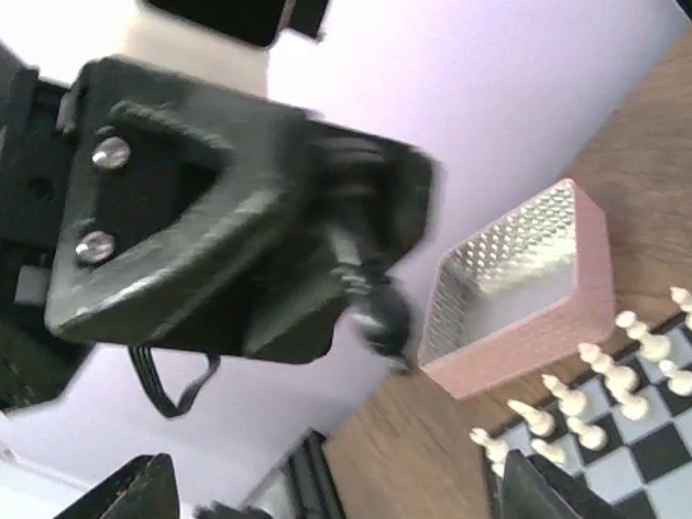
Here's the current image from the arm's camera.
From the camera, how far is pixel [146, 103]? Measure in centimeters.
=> 12.7 cm
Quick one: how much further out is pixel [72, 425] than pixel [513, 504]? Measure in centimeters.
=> 60.7 cm
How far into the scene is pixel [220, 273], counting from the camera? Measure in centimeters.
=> 10.7 cm
